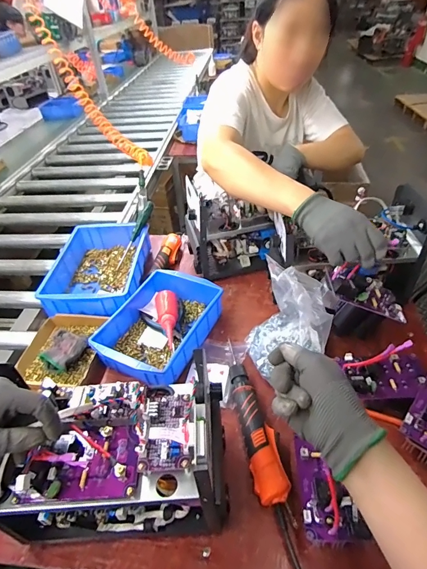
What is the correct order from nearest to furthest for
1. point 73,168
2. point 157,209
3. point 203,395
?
point 203,395 → point 73,168 → point 157,209

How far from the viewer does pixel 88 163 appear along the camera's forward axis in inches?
74.95

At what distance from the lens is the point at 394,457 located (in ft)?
1.07

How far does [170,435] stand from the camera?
0.37m

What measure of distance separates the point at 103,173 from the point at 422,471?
5.996ft

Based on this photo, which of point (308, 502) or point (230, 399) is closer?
point (308, 502)

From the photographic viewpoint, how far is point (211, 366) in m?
0.67

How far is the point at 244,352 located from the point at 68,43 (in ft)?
8.29

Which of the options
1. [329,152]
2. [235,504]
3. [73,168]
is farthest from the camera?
[73,168]

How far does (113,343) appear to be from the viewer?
73.0 centimetres

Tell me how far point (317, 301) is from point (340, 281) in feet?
0.20

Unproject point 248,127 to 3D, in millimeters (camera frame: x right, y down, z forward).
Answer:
(87, -391, 877)

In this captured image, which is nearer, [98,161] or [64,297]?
[64,297]

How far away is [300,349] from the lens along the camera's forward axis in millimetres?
396

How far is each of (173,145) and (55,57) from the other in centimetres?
67.5

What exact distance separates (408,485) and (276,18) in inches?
33.82

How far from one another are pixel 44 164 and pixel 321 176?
1.49 m

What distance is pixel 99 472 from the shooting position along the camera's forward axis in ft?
1.34

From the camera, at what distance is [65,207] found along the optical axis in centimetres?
154.4

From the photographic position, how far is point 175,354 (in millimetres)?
630

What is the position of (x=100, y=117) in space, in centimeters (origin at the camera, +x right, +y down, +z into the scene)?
(-55.2, -81.5, 171.7)

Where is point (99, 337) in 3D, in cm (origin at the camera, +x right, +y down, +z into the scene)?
(-22.4, 10.5, 69.4)

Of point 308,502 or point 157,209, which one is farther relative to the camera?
point 157,209
